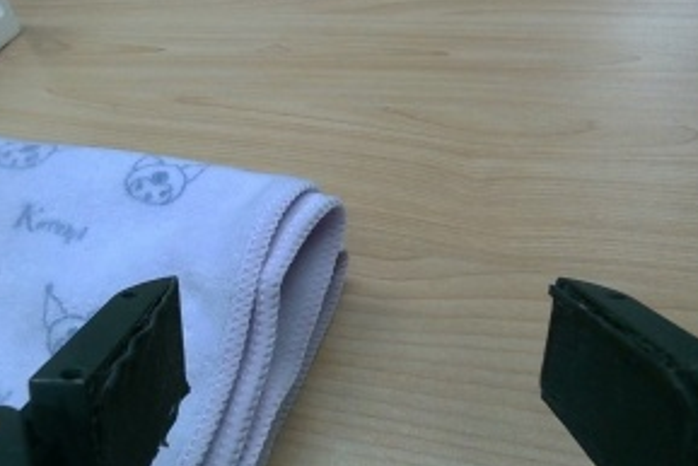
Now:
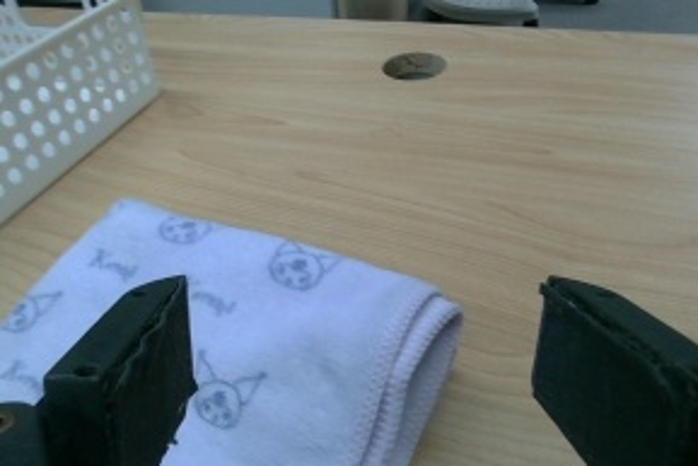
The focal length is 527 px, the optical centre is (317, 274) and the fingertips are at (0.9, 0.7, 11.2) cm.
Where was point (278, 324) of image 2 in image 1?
[135, 243]
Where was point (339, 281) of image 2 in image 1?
[204, 189]
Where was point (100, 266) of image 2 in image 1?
out of view
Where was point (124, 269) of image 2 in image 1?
out of view
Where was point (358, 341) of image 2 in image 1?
[223, 248]
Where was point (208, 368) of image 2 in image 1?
[58, 303]
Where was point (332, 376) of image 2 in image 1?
[196, 291]
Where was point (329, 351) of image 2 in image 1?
[191, 263]
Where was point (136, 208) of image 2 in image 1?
out of view
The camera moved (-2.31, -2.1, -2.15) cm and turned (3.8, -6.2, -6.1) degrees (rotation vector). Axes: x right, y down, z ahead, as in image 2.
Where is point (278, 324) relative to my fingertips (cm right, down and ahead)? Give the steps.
In image 1: (135, 243)
Lens distortion: small
Without the rotation = (135, 243) rotated by (-3.8, 6.2, 6.1) degrees = (199, 263)
Disparity in x = 199 - 278 = -79 px
Pixels from centre = 199 - 317 = -118 px
Depth = (focal length * move right - pixels from centre * move ahead) / disparity = (527 * (-2.31) - (-118) * (-2.15)) / (-79) = (-1217.37 - 253.7) / (-79) = -1471.07 / (-79) = 18.6 cm
Right of the camera = (x - centre x) * depth / focal length = (278 - 317) * 18.6 / 527 = -1.4 cm
Down from the camera = (y - centre y) * depth / focal length = (324 - 274) * 18.6 / 527 = 1.8 cm
From the fingertips = (right, down, depth) - fingertips = (-1.4, 1.8, 18.6) - (0.9, 0.7, 11.2) = (-2.3, 1.1, 7.4) cm
Between the fingers? no
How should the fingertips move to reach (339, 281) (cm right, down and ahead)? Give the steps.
In image 1: (204, 189)
Lens distortion: small
Without the rotation = (204, 189) rotated by (-3.8, 6.2, 6.1) degrees = (271, 217)
Disparity in x = 271 - 339 = -68 px
Pixels from centre = 271 - 317 = -46 px
Depth = (focal length * move right - pixels from centre * move ahead) / disparity = (527 * (-2.31) - (-46) * (-2.15)) / (-68) = (-1217.37 - 98.9) / (-68) = -1316.27 / (-68) = 19.4 cm
Right of the camera = (x - centre x) * depth / focal length = (339 - 317) * 19.4 / 527 = 0.8 cm
Down from the camera = (y - centre y) * depth / focal length = (281 - 274) * 19.4 / 527 = 0.3 cm
From the fingertips = (right, down, depth) - fingertips = (0.8, 0.3, 19.4) - (0.9, 0.7, 11.2) = (-0.1, -0.4, 8.2) cm
Between the fingers? no
